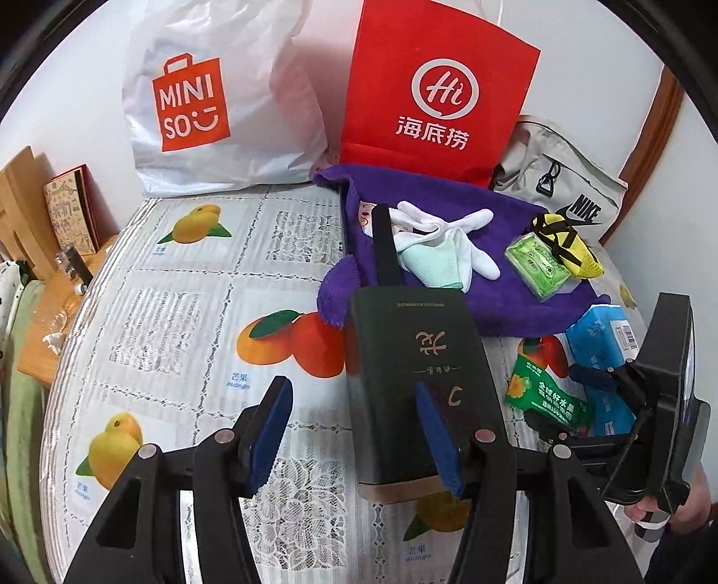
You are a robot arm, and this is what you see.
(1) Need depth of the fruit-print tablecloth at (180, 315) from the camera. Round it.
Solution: around 20 cm
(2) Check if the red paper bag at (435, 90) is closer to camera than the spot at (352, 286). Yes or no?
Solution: no
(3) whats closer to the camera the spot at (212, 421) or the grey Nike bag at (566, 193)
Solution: the spot at (212, 421)
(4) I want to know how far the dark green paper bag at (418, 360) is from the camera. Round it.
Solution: around 14 cm
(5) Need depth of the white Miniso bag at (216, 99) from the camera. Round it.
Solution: around 17 cm
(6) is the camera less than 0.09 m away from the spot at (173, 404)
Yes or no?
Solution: no
